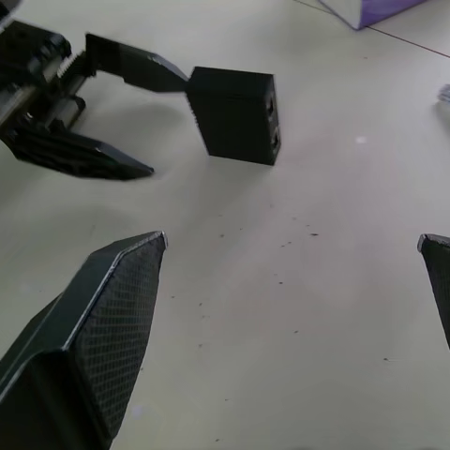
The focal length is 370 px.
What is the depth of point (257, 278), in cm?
18.5
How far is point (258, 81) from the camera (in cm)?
19.4
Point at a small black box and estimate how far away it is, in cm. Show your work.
Pixel: (233, 103)
Opposite edges: (193, 111), (277, 120)
Size in the image = √((277 − 193)² + (120 − 111)²) = 84 px
Real size ≈ 4.7 cm
Distance = focal length × real size ÷ size in the image = 370 × 4.7 ÷ 84 = 20.7 cm
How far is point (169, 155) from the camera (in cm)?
23.3
